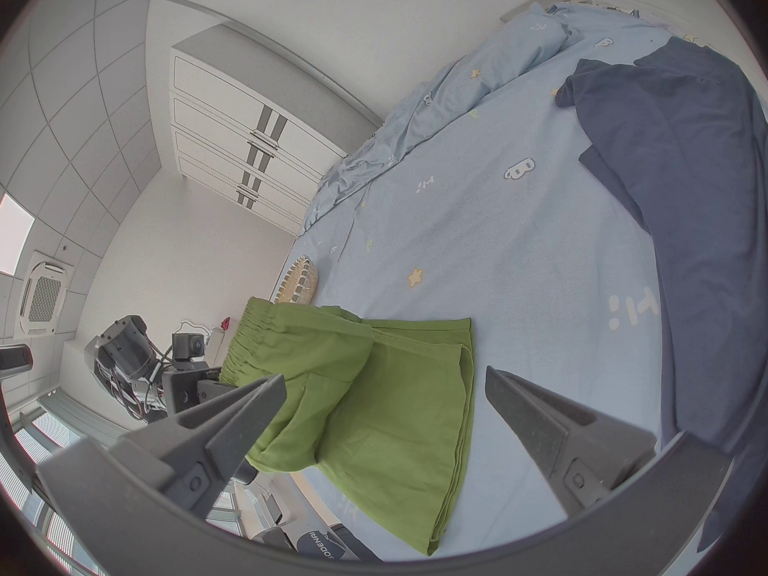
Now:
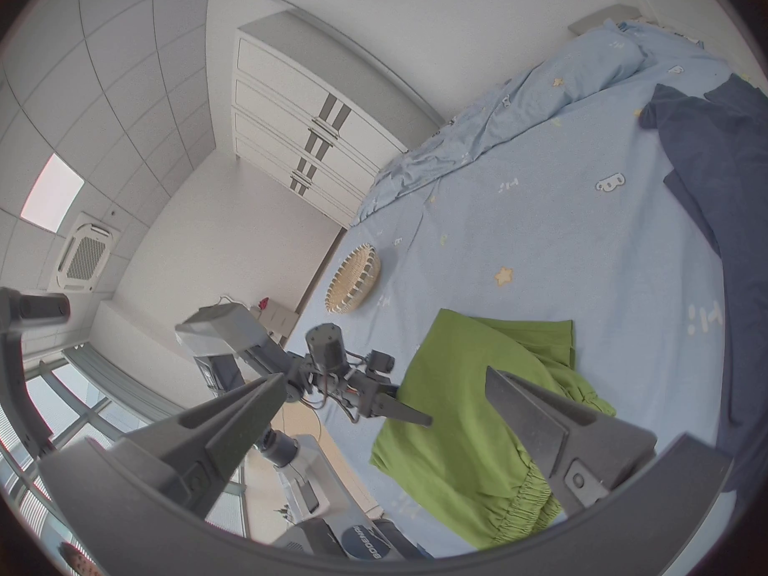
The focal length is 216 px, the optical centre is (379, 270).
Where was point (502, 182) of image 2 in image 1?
[419, 181]
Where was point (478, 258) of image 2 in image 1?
[394, 261]
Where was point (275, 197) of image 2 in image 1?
[226, 213]
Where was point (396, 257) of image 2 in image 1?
[330, 266]
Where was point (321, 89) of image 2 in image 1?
[256, 101]
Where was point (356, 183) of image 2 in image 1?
[302, 192]
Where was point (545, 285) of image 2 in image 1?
[450, 283]
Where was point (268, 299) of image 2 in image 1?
[229, 318]
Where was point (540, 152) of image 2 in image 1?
[455, 147]
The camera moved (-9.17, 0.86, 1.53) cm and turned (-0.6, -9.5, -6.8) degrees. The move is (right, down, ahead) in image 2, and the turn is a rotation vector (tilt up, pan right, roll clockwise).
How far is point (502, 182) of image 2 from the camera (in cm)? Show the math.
In image 1: (419, 181)
Lens distortion: too large to triangulate
Depth by eye: about 45.6 cm
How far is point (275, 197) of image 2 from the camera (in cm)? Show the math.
In image 1: (226, 213)
Lens distortion: too large to triangulate
Depth by eye: about 347.1 cm
